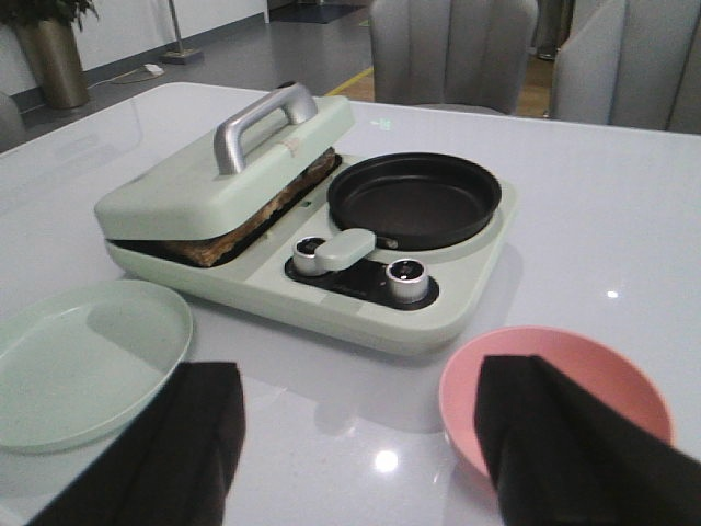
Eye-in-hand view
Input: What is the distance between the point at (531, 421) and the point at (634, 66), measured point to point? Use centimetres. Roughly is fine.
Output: 128 cm
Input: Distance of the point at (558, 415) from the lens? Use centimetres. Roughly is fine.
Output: 9 cm
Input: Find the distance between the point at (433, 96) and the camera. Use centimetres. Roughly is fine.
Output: 179 cm
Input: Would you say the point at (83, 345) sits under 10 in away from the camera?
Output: no
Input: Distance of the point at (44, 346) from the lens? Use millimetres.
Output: 478 mm
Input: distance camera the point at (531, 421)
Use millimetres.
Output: 88 mm
